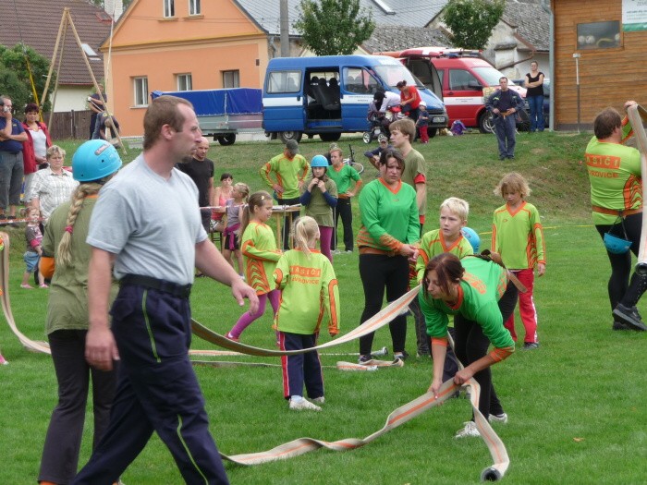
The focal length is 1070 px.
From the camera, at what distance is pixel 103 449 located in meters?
4.92

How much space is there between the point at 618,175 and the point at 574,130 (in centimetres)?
2213

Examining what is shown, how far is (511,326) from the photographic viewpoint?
33.5 feet

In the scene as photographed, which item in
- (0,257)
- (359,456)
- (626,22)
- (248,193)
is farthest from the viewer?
(626,22)

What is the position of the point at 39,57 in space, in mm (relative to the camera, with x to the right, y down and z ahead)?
(-12312, -8008, 46188)

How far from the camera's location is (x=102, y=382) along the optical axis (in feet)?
18.4

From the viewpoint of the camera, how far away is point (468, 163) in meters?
26.9

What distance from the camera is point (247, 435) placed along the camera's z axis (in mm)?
7266

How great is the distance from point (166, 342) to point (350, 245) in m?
14.7

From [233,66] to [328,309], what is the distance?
42678mm

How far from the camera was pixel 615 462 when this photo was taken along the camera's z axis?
6.22 meters

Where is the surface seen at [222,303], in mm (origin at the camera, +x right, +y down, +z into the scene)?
(-1297, 782, 13664)

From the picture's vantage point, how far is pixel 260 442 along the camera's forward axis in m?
7.04

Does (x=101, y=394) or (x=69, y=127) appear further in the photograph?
(x=69, y=127)

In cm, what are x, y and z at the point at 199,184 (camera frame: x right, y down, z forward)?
(-176, -83, 1511)

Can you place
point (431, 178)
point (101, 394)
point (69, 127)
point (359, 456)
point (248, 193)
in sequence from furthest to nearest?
point (69, 127) → point (431, 178) → point (248, 193) → point (359, 456) → point (101, 394)

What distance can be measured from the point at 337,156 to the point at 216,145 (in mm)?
18211

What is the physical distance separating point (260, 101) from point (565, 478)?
33350 millimetres

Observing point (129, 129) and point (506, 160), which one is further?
point (129, 129)

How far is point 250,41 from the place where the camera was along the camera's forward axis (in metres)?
49.1

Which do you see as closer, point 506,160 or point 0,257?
point 0,257

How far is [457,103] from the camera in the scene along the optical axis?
3438cm

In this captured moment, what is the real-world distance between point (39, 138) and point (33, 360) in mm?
9889
